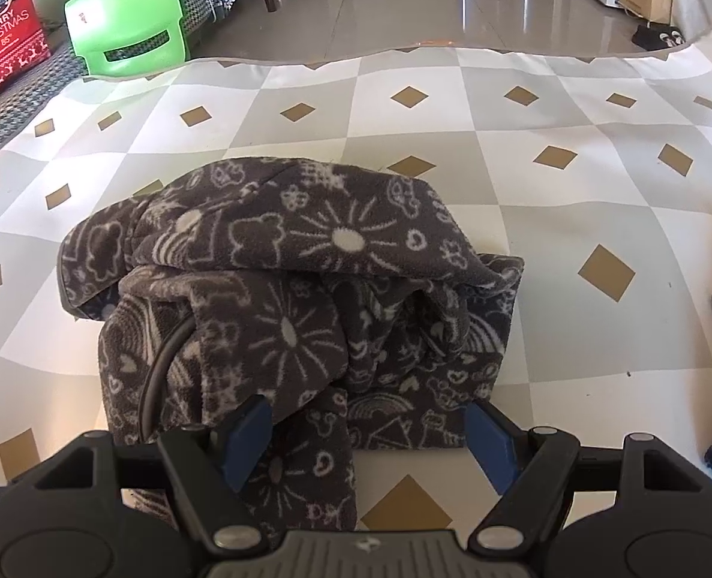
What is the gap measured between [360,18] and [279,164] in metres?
1.804

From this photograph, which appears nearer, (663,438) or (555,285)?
(663,438)

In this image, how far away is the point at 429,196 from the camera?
0.841ft

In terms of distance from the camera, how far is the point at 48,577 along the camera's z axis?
40mm

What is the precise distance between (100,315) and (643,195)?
53.1 cm

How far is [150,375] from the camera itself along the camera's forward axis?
0.775ft

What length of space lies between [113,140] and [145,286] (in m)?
0.558

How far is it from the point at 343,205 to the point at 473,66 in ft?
1.886

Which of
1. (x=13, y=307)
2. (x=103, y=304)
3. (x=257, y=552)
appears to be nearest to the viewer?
(x=257, y=552)

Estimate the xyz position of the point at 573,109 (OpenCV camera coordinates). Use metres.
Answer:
(0.318, -0.267, 0.564)

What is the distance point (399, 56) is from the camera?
2.341ft

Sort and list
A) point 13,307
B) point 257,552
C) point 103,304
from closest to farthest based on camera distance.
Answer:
point 257,552 → point 103,304 → point 13,307

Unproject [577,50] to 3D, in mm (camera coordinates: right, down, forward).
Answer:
(845, -926, 1389)

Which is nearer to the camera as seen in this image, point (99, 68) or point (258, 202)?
point (258, 202)

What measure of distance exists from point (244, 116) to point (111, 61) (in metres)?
0.489

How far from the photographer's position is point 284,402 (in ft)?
0.685

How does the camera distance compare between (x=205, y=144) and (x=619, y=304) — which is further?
(x=205, y=144)

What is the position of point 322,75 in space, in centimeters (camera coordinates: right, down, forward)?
(-6.1, -37.9, 72.9)

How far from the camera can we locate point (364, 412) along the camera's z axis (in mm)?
283

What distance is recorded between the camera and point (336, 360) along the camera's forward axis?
0.780 ft

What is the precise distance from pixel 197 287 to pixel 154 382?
8.9 centimetres

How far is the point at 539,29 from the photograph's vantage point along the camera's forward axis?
1.554 m

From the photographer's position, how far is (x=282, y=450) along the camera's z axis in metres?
0.259
